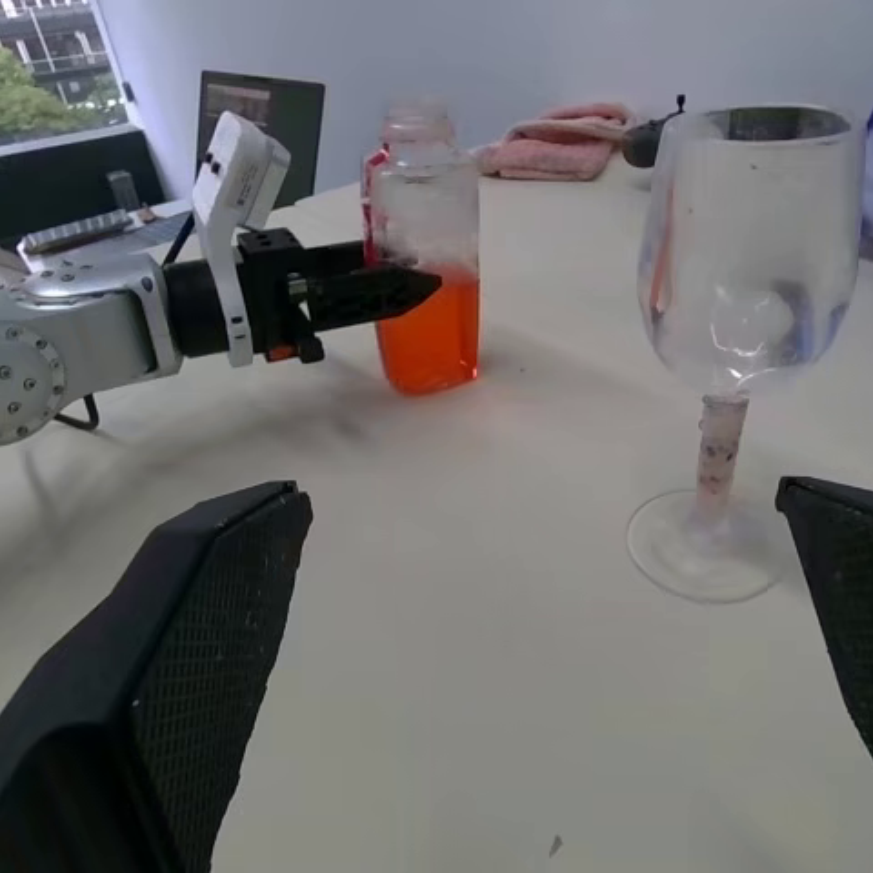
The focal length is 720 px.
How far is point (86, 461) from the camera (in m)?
0.401
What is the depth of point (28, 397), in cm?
32.3
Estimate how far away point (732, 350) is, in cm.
23.9
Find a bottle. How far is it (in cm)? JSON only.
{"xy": [422, 182], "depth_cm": 35.3}
